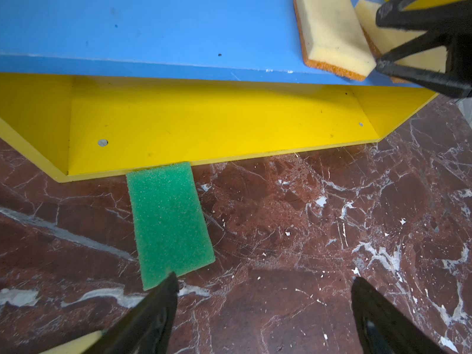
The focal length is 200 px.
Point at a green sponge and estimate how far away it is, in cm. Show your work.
Location: (173, 242)
Opposite edges: (160, 167), (179, 275)
Span in the image = sqrt((179 - 160)^2 + (275 - 167)^2) = 110 px
Real span ≈ 11.4 cm
Depth = focal length * real span / span in the image = 200 * 11.4 / 110 = 20.7 cm
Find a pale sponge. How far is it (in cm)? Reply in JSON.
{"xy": [336, 52], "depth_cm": 18.5}
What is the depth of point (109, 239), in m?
0.207
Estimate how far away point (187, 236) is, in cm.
21.3
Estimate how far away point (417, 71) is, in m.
0.186
